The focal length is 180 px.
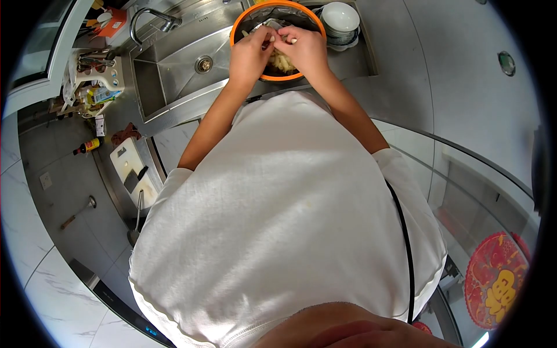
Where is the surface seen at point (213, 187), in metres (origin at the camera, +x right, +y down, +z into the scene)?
(-0.073, 0.021, 0.215)

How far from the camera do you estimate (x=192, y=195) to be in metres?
0.208

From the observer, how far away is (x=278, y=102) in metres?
0.344

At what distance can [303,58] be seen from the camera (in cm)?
29.6

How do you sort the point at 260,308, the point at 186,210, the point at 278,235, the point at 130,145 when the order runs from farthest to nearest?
the point at 130,145, the point at 186,210, the point at 278,235, the point at 260,308

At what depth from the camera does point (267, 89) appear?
748 mm

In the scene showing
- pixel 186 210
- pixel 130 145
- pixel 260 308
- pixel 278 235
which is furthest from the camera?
pixel 130 145

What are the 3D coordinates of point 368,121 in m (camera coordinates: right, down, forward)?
(0.210, -0.107, 0.337)

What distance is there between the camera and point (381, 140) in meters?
0.343

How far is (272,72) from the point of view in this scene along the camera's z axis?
0.455 meters

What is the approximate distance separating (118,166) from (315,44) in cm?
117.4

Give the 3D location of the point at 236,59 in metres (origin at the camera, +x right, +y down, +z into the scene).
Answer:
(-0.069, -0.218, 0.297)

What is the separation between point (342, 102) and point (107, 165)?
1296 mm

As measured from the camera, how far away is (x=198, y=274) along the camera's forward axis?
156 millimetres

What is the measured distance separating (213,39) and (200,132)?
789mm

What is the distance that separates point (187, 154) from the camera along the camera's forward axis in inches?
13.99

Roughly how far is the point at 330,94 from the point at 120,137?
3.431 ft

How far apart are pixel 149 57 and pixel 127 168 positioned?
2.154 feet

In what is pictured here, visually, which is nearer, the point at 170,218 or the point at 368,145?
the point at 170,218

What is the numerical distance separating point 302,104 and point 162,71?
37.09 inches

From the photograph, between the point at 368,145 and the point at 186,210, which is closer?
the point at 186,210

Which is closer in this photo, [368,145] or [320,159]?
[320,159]

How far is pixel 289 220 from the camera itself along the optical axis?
0.186 metres
